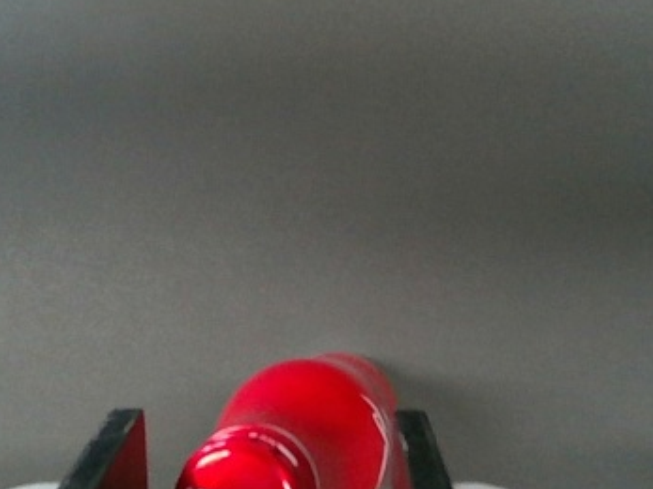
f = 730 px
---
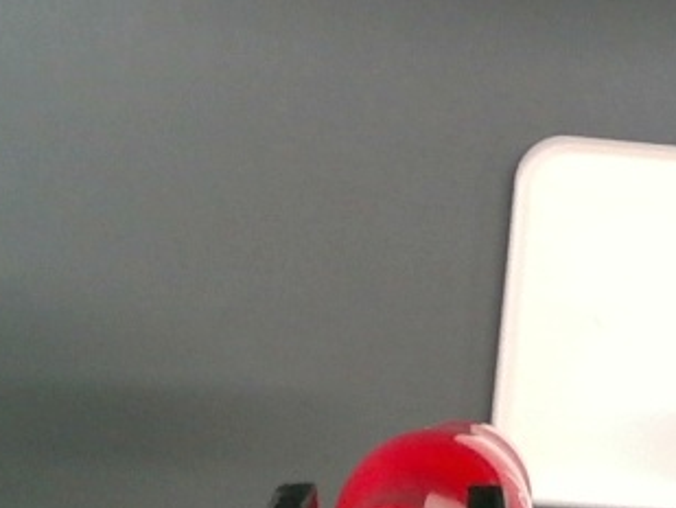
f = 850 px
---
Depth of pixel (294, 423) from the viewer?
63.1 cm
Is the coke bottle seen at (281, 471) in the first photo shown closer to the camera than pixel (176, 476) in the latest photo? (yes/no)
yes
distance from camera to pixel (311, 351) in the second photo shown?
62.1 cm
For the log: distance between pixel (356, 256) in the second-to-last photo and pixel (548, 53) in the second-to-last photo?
13.1 cm
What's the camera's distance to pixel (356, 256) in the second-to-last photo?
33.5 cm
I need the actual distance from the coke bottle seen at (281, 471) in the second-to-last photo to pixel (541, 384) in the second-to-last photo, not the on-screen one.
20.2 cm
